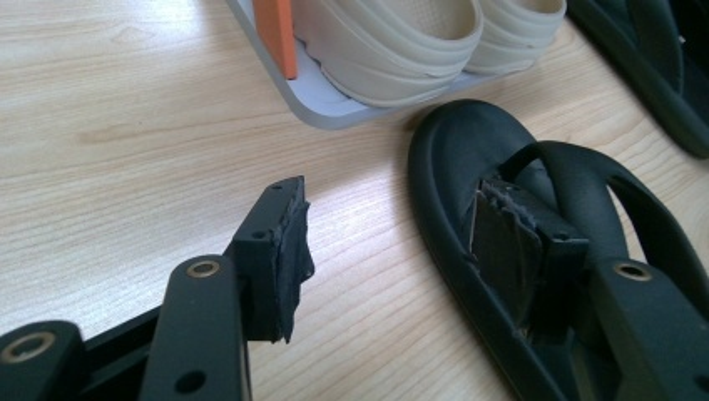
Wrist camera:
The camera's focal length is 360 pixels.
depth of point [313, 233]
(A) 17.9 centimeters
(B) 32.1 centimeters
A
Identify the one closer to the camera: point [599, 30] or point [492, 306].
(A) point [599, 30]
(B) point [492, 306]
B
Which would the camera see as farther away: point [323, 29] or point [199, 278]?
(A) point [323, 29]
(B) point [199, 278]
A
If you stretched a string from point [199, 278] straight to point [323, 29], how long would it be?
(A) 52.0 centimeters
(B) 16.5 centimeters
(C) 92.2 centimeters
(D) 29.3 centimeters
B
Give me the range from the camera to point [261, 243].
(A) 12.6 centimeters
(B) 7.4 centimeters
B
Estimate, in the real 3D scene, the distance from point [492, 306] to point [261, 243].
(A) 13.2 centimeters
(B) 63.1 centimeters
(C) 28.9 centimeters
A
What's the camera depth reading for point [131, 166]?
(A) 16.4 centimeters
(B) 27.5 centimeters
A
